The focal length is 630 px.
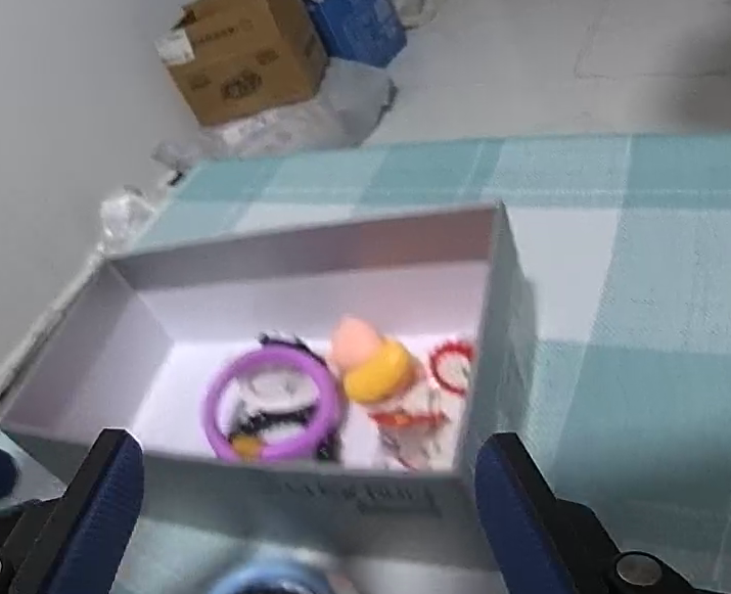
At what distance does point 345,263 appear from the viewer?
23.1 cm

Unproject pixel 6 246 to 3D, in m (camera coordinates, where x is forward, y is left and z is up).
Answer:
(0.961, 0.618, 0.084)

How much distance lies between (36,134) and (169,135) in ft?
1.007

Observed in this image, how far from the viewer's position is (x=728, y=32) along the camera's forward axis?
3.379ft

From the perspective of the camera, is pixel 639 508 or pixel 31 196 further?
pixel 31 196

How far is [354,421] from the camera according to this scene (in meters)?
0.229

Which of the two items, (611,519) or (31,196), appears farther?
(31,196)

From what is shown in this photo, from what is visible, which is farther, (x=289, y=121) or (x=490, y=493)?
(x=289, y=121)

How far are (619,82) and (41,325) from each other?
1.148 m

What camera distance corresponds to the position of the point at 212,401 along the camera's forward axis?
0.780 feet

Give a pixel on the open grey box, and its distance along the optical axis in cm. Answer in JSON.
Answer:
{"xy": [326, 501], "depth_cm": 16.0}

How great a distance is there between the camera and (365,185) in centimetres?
34.5

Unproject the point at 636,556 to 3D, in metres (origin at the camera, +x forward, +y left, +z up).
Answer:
(0.076, -0.038, -0.036)

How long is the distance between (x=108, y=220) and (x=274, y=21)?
1.553ft

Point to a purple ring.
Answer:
(276, 399)

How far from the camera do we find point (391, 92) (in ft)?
4.329

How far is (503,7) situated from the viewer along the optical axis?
142.9 centimetres

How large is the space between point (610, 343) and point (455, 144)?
16.5cm

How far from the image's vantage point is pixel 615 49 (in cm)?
112.9
